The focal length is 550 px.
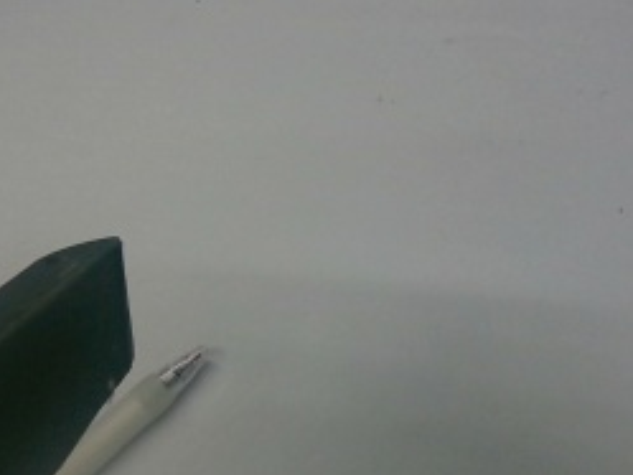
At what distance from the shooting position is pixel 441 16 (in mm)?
267

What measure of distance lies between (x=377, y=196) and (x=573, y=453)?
10.6 centimetres

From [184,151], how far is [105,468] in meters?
0.125

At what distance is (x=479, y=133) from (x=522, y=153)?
0.019m

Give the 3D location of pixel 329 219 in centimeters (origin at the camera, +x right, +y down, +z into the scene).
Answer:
(0.5, -0.7, 20.5)

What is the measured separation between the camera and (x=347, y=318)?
0.594 ft

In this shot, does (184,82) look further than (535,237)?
Yes

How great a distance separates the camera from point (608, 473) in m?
0.146

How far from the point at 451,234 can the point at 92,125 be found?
16.5cm

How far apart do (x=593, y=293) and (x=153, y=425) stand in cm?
14.4

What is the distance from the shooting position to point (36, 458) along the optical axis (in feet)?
0.225

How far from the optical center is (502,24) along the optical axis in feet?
0.847

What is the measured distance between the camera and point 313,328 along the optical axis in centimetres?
18.1

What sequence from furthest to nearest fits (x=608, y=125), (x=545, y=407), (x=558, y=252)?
(x=608, y=125) → (x=558, y=252) → (x=545, y=407)

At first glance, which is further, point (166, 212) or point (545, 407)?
point (166, 212)

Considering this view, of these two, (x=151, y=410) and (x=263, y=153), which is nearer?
(x=151, y=410)

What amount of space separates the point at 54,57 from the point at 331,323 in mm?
209

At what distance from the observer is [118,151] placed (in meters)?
0.238

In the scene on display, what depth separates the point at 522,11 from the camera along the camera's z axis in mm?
262

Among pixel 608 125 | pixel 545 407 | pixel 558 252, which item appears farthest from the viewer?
pixel 608 125

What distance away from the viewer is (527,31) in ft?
0.830

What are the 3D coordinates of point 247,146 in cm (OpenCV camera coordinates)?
(-2.8, -3.8, 23.1)

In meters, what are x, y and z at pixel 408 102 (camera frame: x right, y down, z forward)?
(0.040, -0.058, 0.235)
